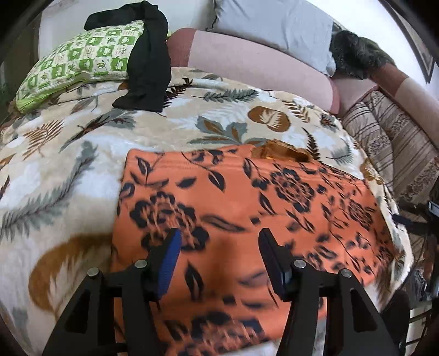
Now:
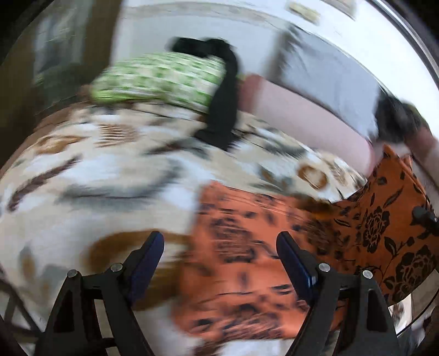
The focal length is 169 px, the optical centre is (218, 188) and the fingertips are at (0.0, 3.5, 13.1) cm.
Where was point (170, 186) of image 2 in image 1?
[85, 175]
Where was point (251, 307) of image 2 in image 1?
[214, 318]
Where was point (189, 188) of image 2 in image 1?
[106, 169]
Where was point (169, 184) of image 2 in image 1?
[84, 173]
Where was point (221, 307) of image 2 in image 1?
[171, 326]
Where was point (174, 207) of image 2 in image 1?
[92, 200]
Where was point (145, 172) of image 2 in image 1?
[60, 169]
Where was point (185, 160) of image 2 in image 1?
[98, 137]
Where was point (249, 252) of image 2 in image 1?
[196, 235]
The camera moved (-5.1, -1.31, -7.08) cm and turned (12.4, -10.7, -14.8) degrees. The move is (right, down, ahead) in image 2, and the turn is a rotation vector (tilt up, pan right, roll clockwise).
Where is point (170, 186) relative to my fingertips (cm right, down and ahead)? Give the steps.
In image 1: (85, 175)
Lens distortion: too large to triangulate
Depth by eye ≈ 26.1 cm
Right of the camera ≈ -7.7 cm
Down from the camera ≈ -0.3 cm
From the fingertips = (right, down, depth) - fingertips = (-7.7, -0.3, 26.1) - (0.0, 3.5, 13.1) = (-7.7, -3.8, 13.0) cm
Is that point where the fingertips would close? no
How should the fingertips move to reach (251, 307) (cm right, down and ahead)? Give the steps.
In image 1: (214, 318)
Lens distortion: noticeable, but triangulation still works here
Without the rotation = (214, 318) rotated by (-12.4, 10.7, 14.8) degrees = (202, 385)
Shift in y = 385 - 307 = 78 px
Pixels from centre = 385 - 188 = 197 px
Depth = (focal length · move down - pixels from centre · move ahead) / shift = (169 · (-1.31) - 197 · (-7.08)) / 78 = (-221.39 - (-1394.76)) / 78 = 1173.37 / 78 = 15.0 cm
Right of the camera ≈ 3.6 cm
Down from the camera ≈ 13.3 cm
From the fingertips = (right, down, depth) - fingertips = (3.6, 13.3, 15.0) - (0.0, 3.5, 13.1) = (3.6, 9.8, 1.9) cm
Is that point where the fingertips would close? no
